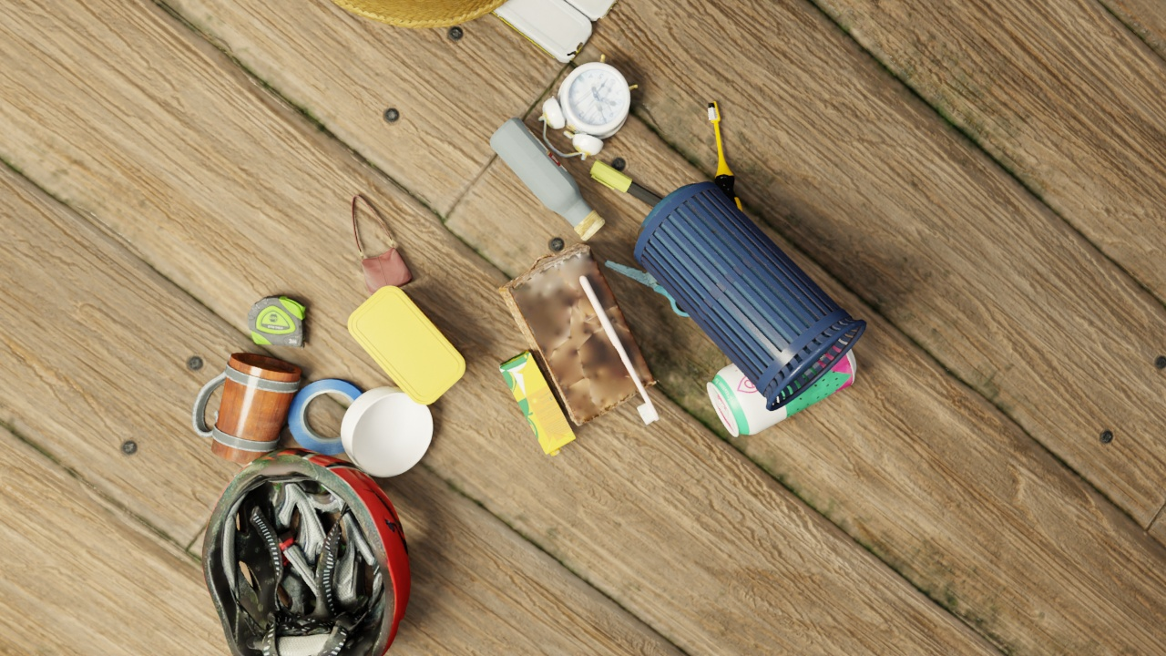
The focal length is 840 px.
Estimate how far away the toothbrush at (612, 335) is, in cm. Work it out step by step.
Opposite edges: (581, 275), (652, 422)
Physical size across the view ≈ 17.9 cm
Apparent size = √((652 - 581)² + (422 - 275)²) = 163 px
Depth = focal length · physical size / apparent size = 840 · 17.9 / 163 = 92.2 cm
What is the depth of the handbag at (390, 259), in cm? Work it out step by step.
Opposite edges: (359, 194), (382, 287)
Physical size across the view ≈ 11.4 cm
Apparent size = √((382 - 359)² + (287 - 194)²) = 96 px
Depth = focal length · physical size / apparent size = 840 · 11.4 / 96 = 99.8 cm
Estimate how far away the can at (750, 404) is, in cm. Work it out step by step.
Opposite edges: (708, 397), (855, 379)
Physical size across the view ≈ 18.0 cm
Apparent size = √((855 - 708)² + (397 - 379)²) = 148 px
Depth = focal length · physical size / apparent size = 840 · 18.0 / 148 = 102.2 cm
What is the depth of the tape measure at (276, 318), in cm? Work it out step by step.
Opposite edges: (247, 321), (304, 321)
Physical size across the view ≈ 6.6 cm
Apparent size = 304 - 247 = 57 px
Depth = focal length · physical size / apparent size = 840 · 6.6 / 57 = 97.3 cm
